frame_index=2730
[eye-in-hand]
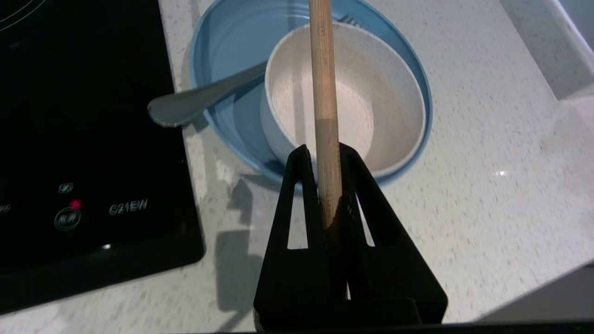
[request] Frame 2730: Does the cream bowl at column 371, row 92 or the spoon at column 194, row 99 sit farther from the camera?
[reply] the cream bowl
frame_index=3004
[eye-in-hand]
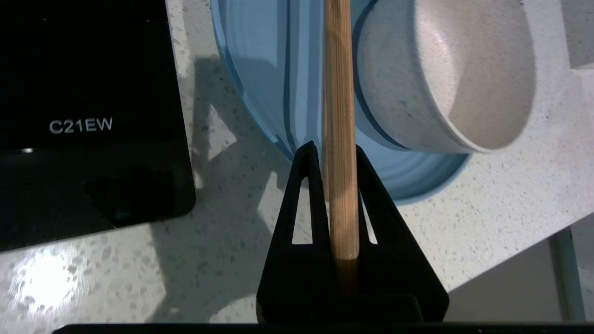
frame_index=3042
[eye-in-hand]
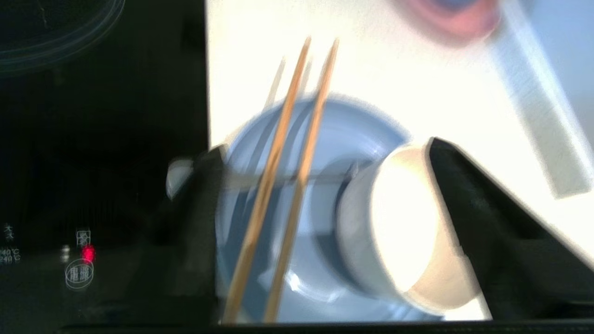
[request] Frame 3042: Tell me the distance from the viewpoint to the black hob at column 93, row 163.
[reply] about 177 mm
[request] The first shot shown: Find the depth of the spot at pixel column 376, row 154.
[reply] about 238 mm
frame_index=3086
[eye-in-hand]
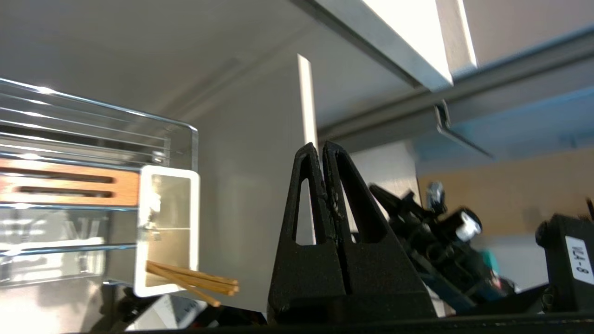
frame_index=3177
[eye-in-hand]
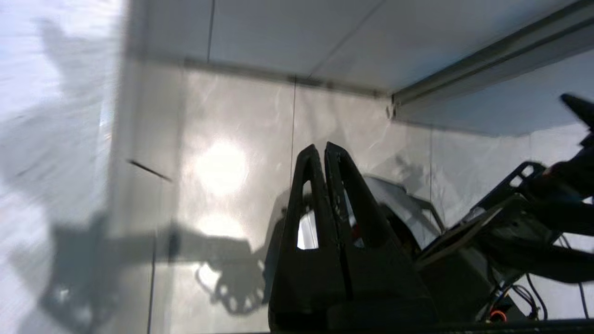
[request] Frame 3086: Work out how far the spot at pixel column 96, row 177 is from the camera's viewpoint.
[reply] about 352 mm
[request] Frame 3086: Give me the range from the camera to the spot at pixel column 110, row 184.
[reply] about 359 mm
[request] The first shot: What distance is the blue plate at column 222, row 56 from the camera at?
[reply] about 245 mm
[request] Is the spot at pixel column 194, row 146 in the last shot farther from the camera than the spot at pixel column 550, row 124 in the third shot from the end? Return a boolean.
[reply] true
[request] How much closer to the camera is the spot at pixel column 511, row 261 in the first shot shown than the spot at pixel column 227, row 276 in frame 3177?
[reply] 713 mm
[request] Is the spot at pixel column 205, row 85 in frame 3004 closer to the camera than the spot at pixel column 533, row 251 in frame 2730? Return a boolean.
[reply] true
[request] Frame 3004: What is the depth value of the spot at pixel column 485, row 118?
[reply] about 191 mm
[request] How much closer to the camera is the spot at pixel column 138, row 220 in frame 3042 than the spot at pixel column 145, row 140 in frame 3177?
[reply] 241 mm
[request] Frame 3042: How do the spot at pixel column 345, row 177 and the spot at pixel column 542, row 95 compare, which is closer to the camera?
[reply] the spot at pixel column 345, row 177
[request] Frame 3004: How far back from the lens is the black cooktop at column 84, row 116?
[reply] about 119 mm
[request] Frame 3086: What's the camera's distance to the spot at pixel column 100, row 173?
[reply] about 353 mm
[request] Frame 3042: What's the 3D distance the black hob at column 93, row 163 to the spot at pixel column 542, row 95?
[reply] about 490 mm
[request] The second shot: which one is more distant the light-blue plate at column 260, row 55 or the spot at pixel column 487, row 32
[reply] the spot at pixel column 487, row 32
